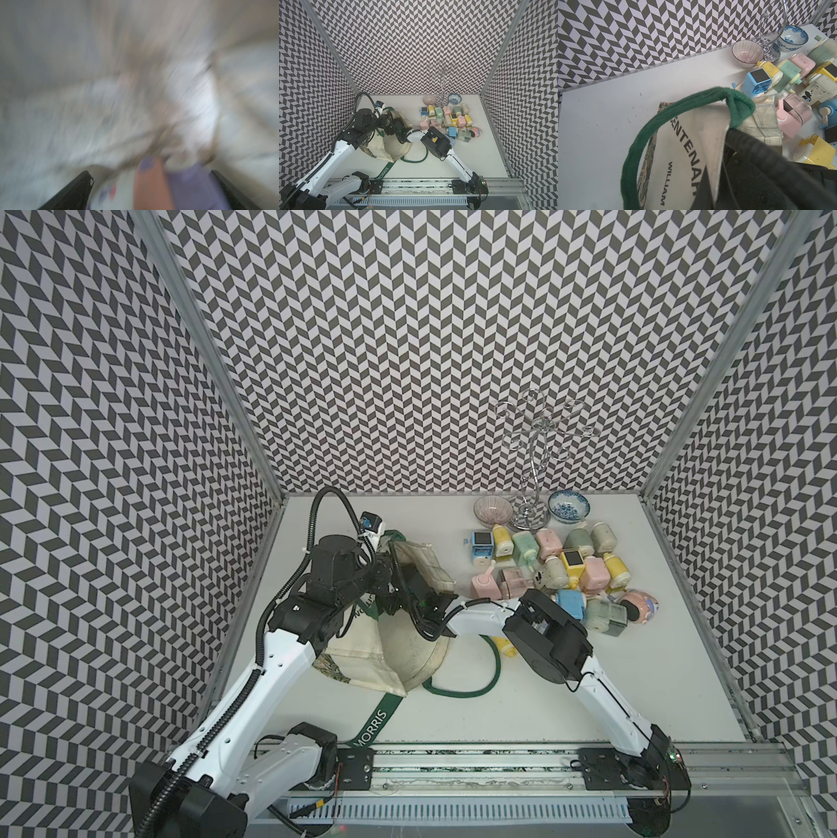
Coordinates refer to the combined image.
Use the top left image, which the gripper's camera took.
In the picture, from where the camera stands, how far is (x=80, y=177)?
0.289ft

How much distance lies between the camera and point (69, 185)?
0.259 ft

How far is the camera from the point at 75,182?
3.26 inches

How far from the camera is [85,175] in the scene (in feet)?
0.30

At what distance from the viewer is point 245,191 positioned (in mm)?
117

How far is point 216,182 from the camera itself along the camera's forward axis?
0.08 meters

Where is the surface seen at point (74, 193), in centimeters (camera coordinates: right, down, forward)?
(-4.6, 5.7, 8.0)

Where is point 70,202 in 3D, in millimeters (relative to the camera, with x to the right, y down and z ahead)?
(-47, 61, 77)

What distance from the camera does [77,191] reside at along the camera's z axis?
8.3 cm

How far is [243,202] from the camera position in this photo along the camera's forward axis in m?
0.06

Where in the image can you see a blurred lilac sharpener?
[193,185]
